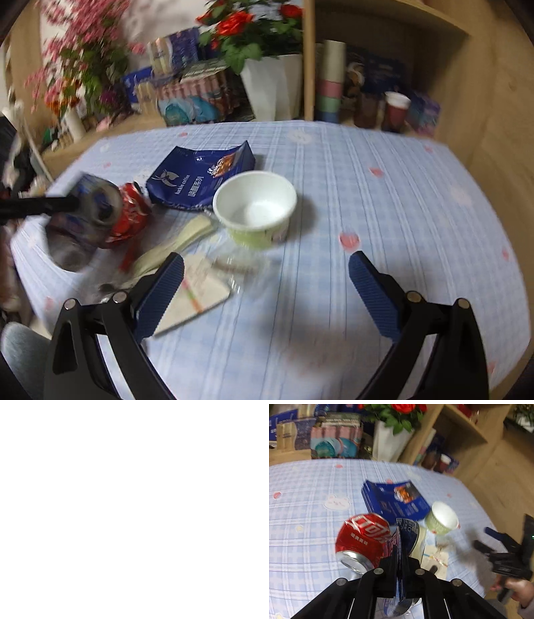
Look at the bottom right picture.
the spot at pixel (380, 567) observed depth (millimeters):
78
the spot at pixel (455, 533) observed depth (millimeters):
349
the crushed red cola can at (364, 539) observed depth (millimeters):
181
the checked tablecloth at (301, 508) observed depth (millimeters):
206
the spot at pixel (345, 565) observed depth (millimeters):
165
